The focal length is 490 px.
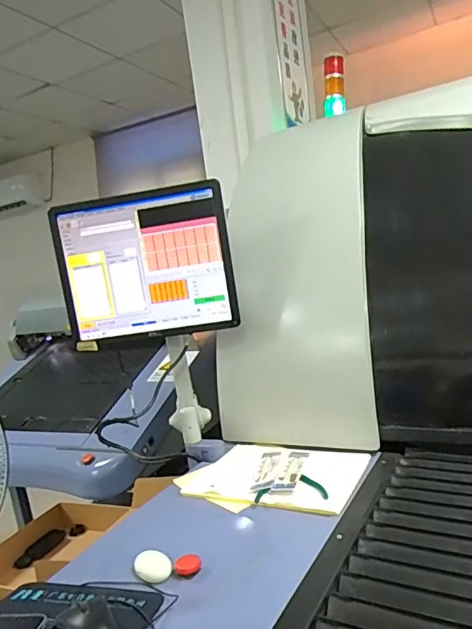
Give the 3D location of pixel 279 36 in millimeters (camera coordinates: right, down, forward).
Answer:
(191, -1196, 2213)

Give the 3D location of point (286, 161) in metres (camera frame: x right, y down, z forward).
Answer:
(0.163, -0.490, 1.623)

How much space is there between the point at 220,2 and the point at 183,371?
1.71 m

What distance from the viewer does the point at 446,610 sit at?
550mm

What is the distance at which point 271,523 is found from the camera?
0.81 metres

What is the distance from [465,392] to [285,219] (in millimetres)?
588

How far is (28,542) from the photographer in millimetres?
1337

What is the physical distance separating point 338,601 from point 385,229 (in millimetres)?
714

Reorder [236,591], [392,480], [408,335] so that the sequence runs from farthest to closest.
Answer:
[408,335]
[392,480]
[236,591]

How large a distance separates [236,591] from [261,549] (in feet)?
0.32

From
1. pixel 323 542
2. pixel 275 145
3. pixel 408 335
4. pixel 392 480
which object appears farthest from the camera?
pixel 275 145

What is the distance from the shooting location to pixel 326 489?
864 mm

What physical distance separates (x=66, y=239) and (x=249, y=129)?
122.2cm

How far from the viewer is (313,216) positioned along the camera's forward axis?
125.3cm

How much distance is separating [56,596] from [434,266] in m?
0.89

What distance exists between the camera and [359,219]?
110.4 centimetres

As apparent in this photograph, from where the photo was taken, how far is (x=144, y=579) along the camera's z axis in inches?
28.32

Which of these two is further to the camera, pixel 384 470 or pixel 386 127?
pixel 386 127

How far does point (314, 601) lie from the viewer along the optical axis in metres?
0.59

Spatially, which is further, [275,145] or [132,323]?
[275,145]

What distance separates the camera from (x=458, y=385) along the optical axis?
104.5 centimetres

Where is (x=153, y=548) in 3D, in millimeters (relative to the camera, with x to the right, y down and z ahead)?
(-136, 385, 785)
